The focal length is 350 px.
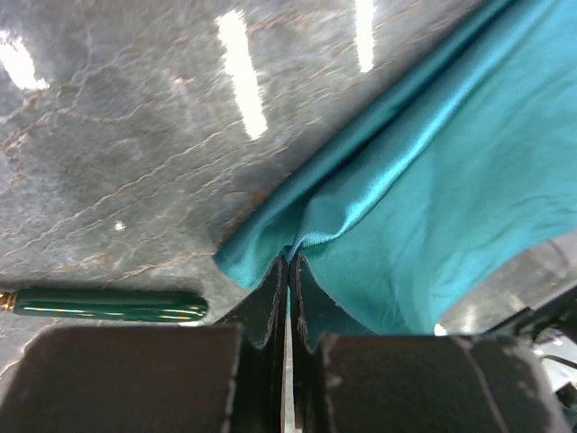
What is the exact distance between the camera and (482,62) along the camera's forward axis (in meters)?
0.172

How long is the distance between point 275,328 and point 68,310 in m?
0.117

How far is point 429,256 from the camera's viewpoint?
0.901 feet

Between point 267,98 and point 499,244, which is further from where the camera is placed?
point 499,244

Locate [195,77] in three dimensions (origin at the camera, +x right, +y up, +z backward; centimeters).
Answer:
(-3.7, 5.2, -13.0)

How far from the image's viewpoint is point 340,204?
0.553 feet

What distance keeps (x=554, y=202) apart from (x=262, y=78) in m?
0.290

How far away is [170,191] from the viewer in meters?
0.151

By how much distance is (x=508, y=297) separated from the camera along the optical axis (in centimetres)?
39.7

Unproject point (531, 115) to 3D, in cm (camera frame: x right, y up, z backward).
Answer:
(15.8, 6.9, -23.3)

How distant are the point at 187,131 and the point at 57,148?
4.6 centimetres

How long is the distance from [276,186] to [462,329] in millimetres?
322

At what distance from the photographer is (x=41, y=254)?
14.2 cm

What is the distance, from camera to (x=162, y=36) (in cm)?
11.9

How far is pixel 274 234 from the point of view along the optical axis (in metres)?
0.179

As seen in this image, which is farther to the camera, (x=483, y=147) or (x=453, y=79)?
(x=483, y=147)

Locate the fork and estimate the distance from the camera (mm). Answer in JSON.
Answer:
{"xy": [108, 304], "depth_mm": 158}

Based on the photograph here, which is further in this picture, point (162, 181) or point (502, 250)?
point (502, 250)
